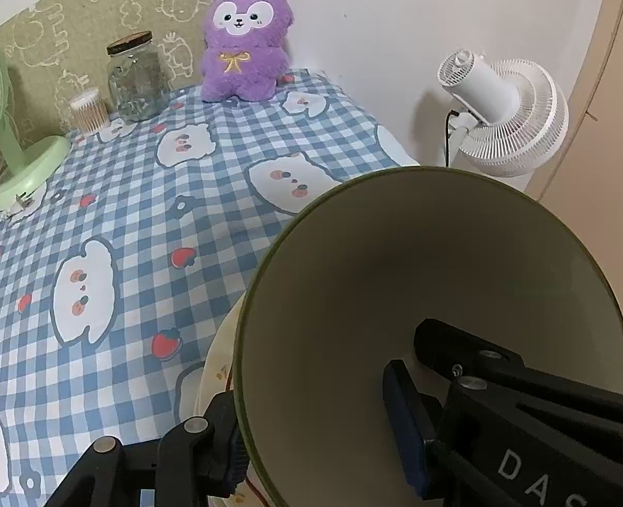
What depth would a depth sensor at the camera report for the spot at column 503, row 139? 0.510 m
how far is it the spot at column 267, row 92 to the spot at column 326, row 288 0.425 m
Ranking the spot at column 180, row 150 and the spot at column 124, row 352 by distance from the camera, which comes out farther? the spot at column 180, row 150
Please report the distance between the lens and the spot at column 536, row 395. 0.056 m
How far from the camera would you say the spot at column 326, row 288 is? 0.106 m
